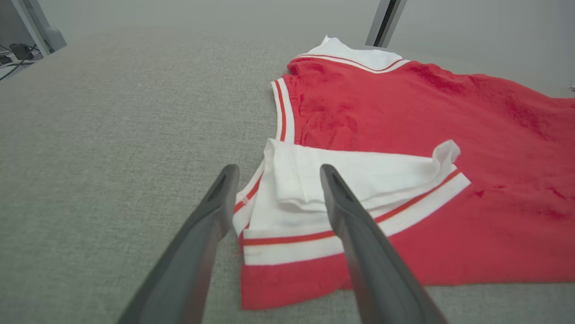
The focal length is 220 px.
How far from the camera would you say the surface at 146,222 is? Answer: Its depth is about 13.4 cm.
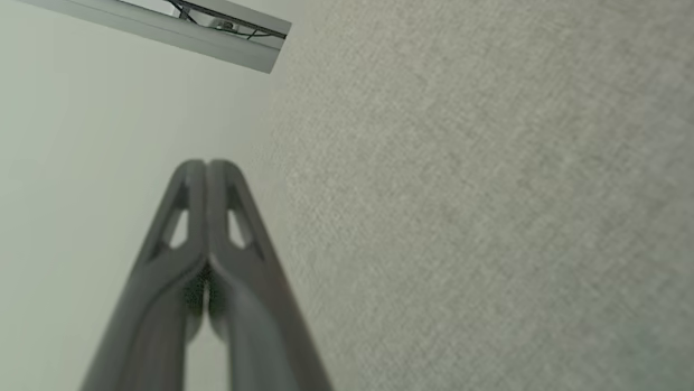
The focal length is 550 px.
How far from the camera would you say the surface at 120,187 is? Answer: Its depth is about 77.9 cm.
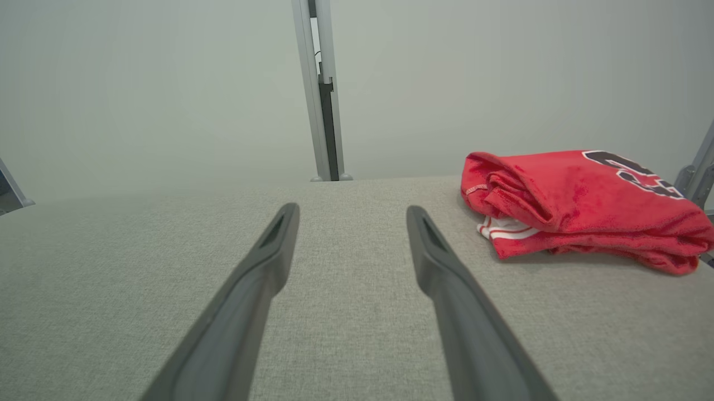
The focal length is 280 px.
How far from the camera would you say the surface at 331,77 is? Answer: Its depth is about 66.5 cm.
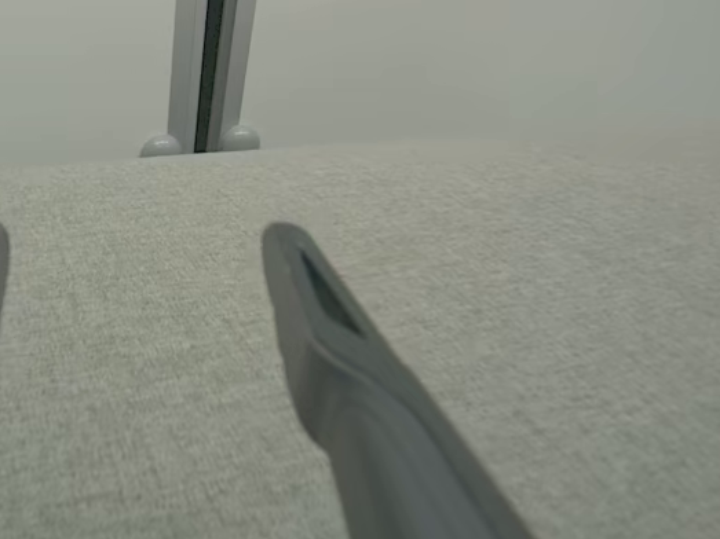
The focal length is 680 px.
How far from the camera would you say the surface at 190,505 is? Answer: Its depth is about 13.5 cm.
